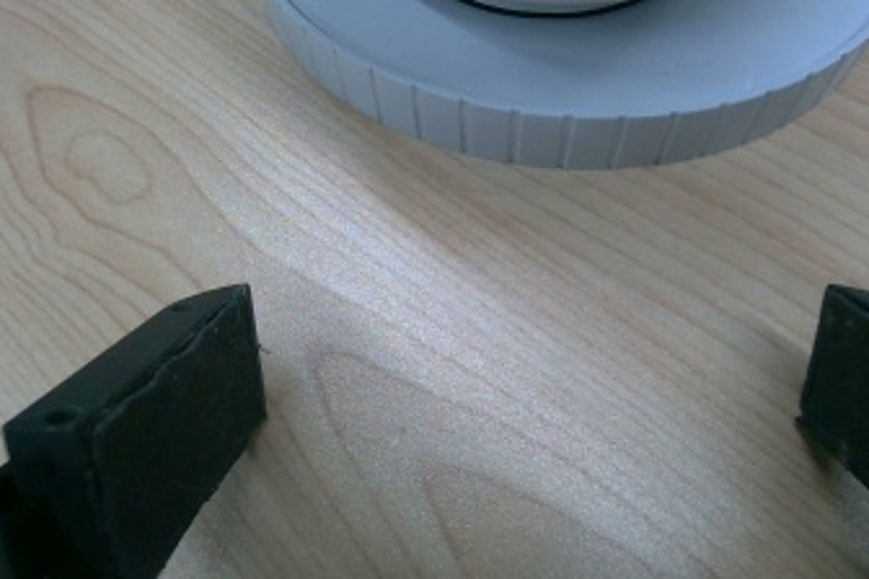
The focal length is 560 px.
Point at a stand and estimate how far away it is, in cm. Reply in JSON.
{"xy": [583, 91], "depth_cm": 11.0}
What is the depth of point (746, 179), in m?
0.116
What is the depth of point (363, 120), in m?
0.124
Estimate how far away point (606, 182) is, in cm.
11.6
